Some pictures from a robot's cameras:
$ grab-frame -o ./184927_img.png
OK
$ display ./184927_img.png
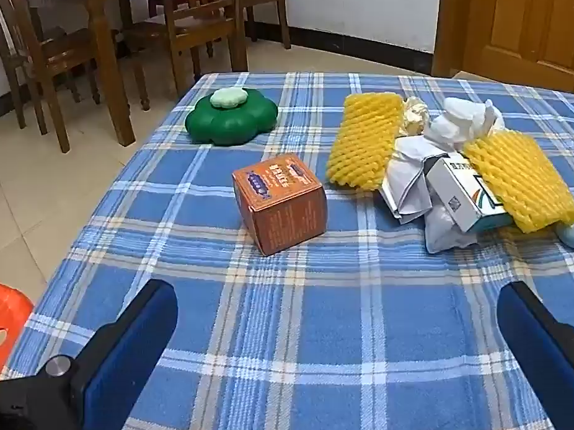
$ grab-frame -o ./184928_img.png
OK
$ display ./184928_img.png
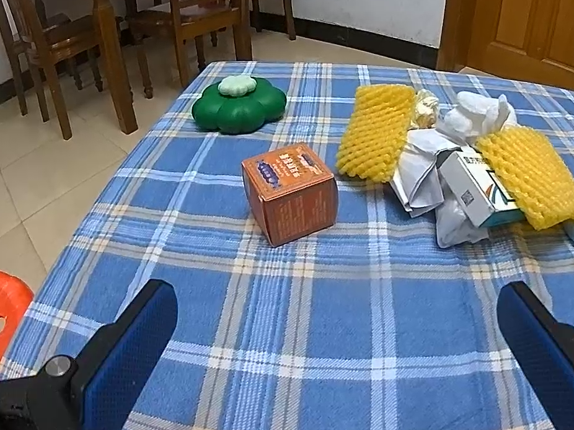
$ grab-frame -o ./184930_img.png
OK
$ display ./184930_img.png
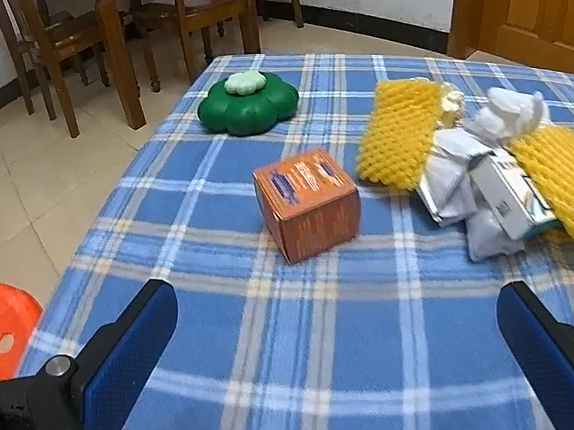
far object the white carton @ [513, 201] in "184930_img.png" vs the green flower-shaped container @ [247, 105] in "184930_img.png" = the green flower-shaped container
